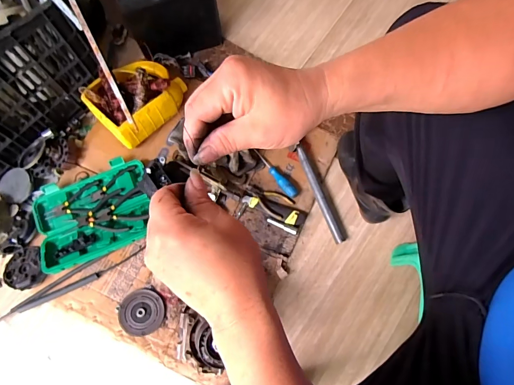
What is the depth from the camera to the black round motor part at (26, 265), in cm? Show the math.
Edge pixels: (24, 247), (24, 290)
True size parallel to the image plane ≈ 10.7 cm
Size in pixels = 290 - 247 = 43 px
Focal length ≈ 320 px
Depth = focal length * true size / size in pixels = 320 * 10.7 / 43 = 79.6 cm
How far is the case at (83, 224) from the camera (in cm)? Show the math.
Edge pixels: (39, 247), (150, 200)
True size parallel to the image plane ≈ 30.6 cm
Size in pixels = sqrt((150 - 39)^2 + (247 - 200)^2) = 121 px
Depth = focal length * true size / size in pixels = 320 * 30.6 / 121 = 80.9 cm
